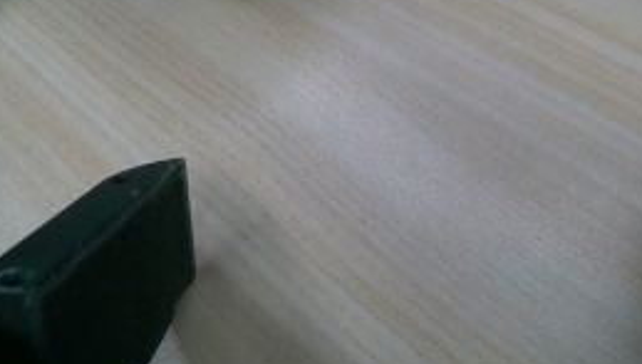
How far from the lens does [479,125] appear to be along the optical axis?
11.0cm

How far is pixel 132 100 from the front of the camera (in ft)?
0.400

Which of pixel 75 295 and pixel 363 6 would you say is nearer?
pixel 75 295

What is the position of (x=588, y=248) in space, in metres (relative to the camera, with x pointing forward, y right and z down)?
(0.097, 0.051, 0.013)

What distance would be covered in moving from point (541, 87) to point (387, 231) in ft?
0.154

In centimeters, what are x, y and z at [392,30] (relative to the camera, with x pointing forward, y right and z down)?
(12.2, 1.7, -3.5)

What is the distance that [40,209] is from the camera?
114 millimetres

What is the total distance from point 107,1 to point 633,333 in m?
0.135

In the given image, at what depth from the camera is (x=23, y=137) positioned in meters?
0.121

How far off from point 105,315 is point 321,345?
0.132 ft

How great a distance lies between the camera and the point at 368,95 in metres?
0.116

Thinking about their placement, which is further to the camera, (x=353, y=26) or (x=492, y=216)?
(x=353, y=26)

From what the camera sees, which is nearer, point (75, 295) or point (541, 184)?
point (75, 295)

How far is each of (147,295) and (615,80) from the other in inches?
3.99

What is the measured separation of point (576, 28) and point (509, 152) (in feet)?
0.123

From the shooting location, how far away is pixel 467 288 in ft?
0.320

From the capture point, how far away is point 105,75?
125 millimetres

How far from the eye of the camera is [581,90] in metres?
0.110

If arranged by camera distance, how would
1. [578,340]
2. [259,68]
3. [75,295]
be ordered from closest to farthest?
[75,295] → [578,340] → [259,68]

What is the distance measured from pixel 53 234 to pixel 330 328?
4.9cm

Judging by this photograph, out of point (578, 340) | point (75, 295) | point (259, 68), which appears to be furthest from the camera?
point (259, 68)

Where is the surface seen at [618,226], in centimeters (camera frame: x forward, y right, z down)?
(9.8, 5.7, 0.9)

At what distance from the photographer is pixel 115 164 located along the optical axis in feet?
0.381
